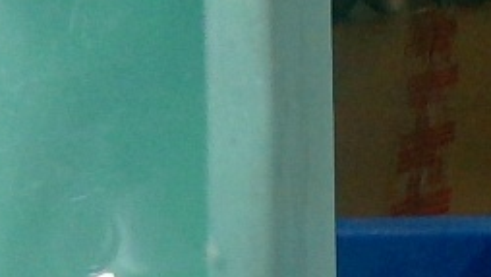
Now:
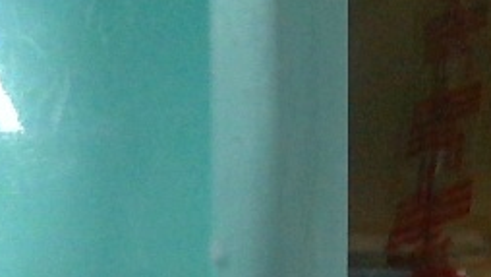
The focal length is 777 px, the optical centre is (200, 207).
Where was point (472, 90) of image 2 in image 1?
[446, 128]
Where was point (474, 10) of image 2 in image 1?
[446, 72]
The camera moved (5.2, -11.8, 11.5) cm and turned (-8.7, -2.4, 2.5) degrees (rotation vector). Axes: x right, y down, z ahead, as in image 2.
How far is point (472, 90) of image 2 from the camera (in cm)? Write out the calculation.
Match in image 1: (446, 128)
Lens distortion: small
Corrected for the turn = (446, 128) rotated by (8.7, 2.4, -2.5) degrees = (484, -8)
Shift in y = -8 - 90 = -98 px
Pixels from centre = -8 - 207 = -215 px
Depth = (focal length * move down - pixels from centre * move ahead) / shift = (777 * (-11.8) - (-215) * 11.5) / (-98) = (-9168.6 - (-2472.5)) / (-98) = -6696.1 / (-98) = 68.3 cm
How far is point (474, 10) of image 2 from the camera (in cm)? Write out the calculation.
Match in image 1: (446, 72)
Lens distortion: small
Corrected for the turn = (446, 72) rotated by (8.7, 2.4, -2.5) degrees = (484, -69)
Shift in y = -69 - 10 = -79 px
Pixels from centre = -69 - 207 = -276 px
Depth = (focal length * move down - pixels from centre * move ahead) / shift = (777 * (-11.8) - (-276) * 11.5) / (-79) = (-9168.6 - (-3174)) / (-79) = -5994.6 / (-79) = 75.9 cm
